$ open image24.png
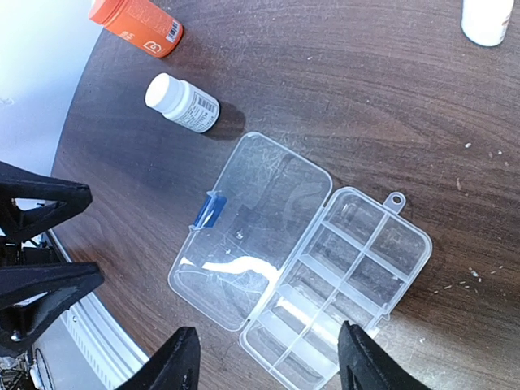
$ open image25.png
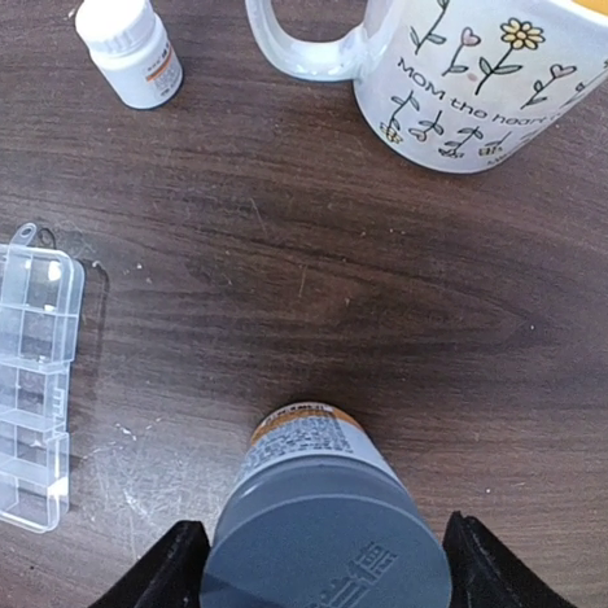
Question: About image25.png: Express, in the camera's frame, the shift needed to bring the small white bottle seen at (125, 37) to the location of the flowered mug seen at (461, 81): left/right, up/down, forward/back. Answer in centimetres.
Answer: right 11.5 centimeters, down 3.3 centimeters, back 1.7 centimeters

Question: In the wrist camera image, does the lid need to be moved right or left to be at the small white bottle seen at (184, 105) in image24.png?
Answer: left

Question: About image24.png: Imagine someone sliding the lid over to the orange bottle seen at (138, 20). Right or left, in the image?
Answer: left

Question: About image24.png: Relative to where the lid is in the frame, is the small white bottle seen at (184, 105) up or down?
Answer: up

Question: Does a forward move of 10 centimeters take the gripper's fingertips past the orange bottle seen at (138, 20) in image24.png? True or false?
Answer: false

